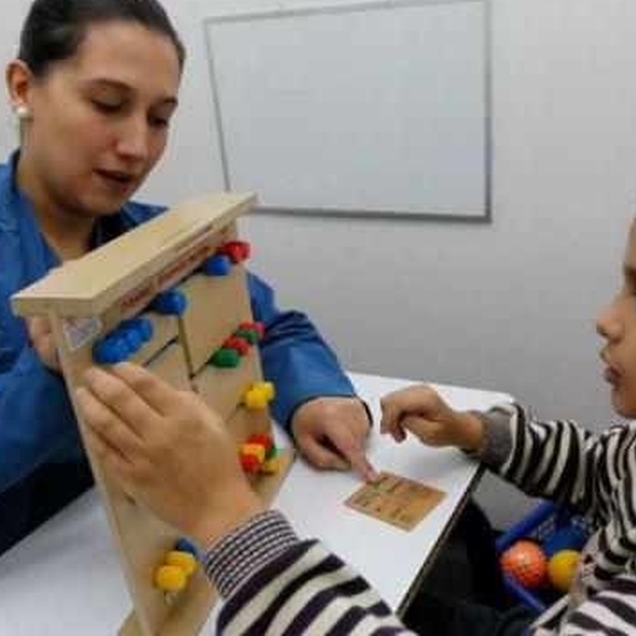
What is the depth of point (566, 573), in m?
1.308
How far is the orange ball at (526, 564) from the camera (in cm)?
133.5
